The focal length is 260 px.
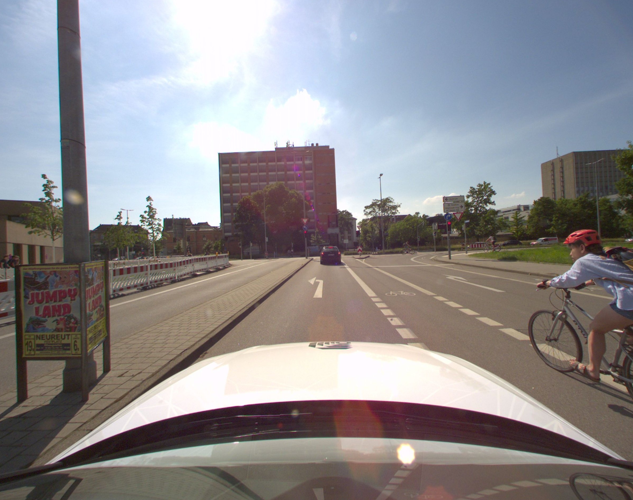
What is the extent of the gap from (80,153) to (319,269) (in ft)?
46.9

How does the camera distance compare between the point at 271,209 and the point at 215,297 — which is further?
the point at 271,209

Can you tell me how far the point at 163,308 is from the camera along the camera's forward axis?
22.9 feet

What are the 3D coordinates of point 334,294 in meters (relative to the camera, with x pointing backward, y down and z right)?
(-7.96, 1.35, 0.57)

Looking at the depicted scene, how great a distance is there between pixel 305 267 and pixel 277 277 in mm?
6677

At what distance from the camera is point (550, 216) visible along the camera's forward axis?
57.7m

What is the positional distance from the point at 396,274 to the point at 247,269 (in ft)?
36.4

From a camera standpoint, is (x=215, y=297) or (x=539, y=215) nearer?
(x=215, y=297)

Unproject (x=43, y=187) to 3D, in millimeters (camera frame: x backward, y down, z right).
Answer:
(-14090, -3267, -14378)

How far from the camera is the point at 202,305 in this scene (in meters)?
6.34

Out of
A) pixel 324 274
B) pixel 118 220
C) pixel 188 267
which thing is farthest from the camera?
pixel 118 220

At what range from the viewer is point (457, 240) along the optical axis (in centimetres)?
6958

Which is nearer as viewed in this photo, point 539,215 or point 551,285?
point 551,285

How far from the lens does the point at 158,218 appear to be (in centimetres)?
2048

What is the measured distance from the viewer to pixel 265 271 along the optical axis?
16.4 m

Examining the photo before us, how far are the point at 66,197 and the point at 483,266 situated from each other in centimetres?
1749

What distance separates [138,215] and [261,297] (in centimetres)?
1778

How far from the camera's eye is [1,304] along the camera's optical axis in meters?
9.84

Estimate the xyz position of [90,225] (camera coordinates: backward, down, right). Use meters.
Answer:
(-2.81, -0.26, -2.39)

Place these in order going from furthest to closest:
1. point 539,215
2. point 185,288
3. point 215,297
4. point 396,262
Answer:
point 539,215 → point 396,262 → point 185,288 → point 215,297

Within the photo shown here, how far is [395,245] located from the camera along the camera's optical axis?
6964cm

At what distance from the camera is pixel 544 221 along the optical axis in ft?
193

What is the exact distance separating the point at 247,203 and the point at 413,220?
41251 mm
